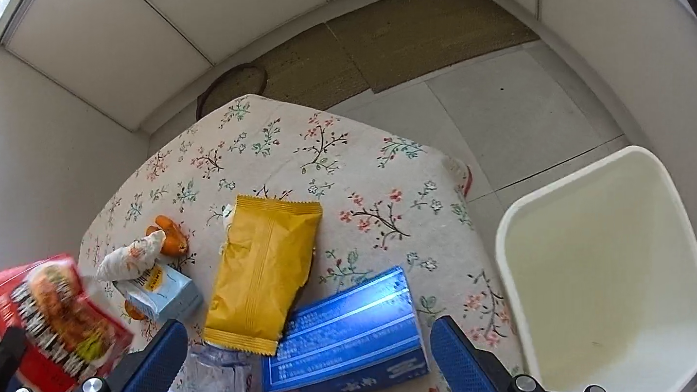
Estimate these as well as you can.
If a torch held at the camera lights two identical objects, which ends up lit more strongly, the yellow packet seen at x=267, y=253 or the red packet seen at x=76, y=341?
The red packet

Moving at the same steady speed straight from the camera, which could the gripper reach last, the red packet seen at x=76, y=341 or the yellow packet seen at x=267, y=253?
The yellow packet

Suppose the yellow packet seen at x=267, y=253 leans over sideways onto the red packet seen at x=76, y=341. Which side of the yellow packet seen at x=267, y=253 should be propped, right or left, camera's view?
Left

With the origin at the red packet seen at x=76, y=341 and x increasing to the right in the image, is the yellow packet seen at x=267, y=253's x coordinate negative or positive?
Positive

